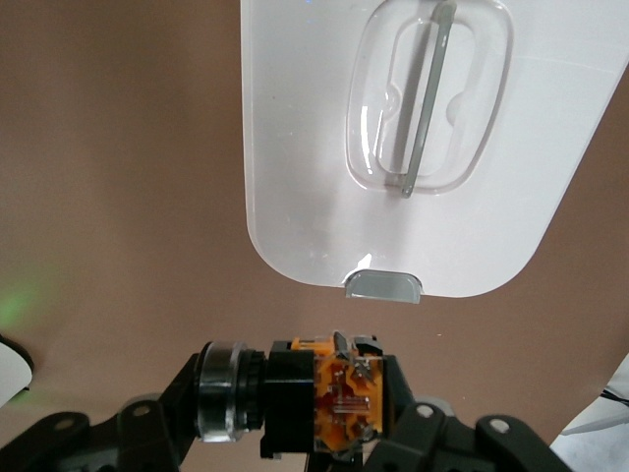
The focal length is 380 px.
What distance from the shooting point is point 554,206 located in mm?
282

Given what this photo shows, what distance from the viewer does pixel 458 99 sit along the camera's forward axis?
247 mm

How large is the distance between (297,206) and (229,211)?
189mm

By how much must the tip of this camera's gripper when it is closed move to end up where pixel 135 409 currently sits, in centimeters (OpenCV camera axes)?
(-4.4, -1.2, -5.3)

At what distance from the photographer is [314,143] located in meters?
0.266

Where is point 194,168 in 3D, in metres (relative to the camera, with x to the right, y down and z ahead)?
(-0.140, -0.081, 0.431)

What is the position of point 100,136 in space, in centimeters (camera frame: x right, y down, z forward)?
(-23.9, -11.4, 41.6)

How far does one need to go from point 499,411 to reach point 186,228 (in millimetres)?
595

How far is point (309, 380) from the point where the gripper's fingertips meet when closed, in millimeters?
36

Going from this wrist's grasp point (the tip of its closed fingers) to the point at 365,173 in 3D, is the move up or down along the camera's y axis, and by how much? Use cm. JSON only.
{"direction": "up", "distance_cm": 11.0}

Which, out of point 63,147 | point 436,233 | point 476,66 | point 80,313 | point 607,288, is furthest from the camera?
point 80,313

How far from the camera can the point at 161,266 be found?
20.02 inches

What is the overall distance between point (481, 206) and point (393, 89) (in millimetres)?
110

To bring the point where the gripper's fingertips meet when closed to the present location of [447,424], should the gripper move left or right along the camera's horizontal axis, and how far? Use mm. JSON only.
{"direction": "right", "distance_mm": 49}

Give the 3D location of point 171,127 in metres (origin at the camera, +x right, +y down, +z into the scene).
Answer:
(-0.157, -0.121, 0.407)

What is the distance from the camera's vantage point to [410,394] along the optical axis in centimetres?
12.5

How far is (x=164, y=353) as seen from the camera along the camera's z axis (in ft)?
1.974

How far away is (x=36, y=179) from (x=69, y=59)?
154 mm

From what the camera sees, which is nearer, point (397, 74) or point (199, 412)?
point (199, 412)

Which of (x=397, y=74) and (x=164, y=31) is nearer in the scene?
(x=397, y=74)

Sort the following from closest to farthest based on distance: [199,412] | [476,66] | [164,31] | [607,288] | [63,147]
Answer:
[199,412]
[476,66]
[164,31]
[63,147]
[607,288]

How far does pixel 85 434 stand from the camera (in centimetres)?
10.4

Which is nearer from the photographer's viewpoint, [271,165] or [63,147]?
[271,165]

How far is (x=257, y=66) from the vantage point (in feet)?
0.792

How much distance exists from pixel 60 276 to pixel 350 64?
19.79 inches

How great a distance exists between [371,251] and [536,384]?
19.06 inches

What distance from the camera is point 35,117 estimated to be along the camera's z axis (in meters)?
0.408
